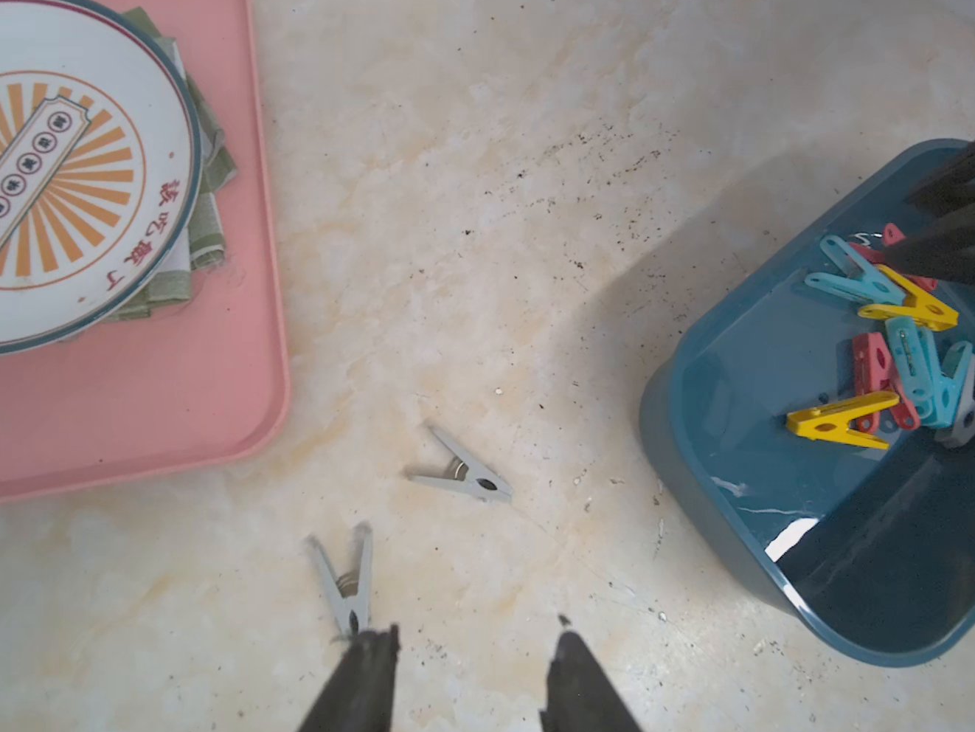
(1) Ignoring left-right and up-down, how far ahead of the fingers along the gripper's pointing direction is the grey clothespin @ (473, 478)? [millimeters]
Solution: about 145 mm
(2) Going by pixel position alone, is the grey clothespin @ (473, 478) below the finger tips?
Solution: no
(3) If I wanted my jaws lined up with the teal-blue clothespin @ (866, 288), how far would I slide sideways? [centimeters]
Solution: right: 24.6 cm
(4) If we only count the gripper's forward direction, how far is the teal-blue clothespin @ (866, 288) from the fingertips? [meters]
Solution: about 0.219 m
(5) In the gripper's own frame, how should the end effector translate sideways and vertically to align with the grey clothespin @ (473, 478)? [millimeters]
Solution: right: 11 mm and down: 82 mm
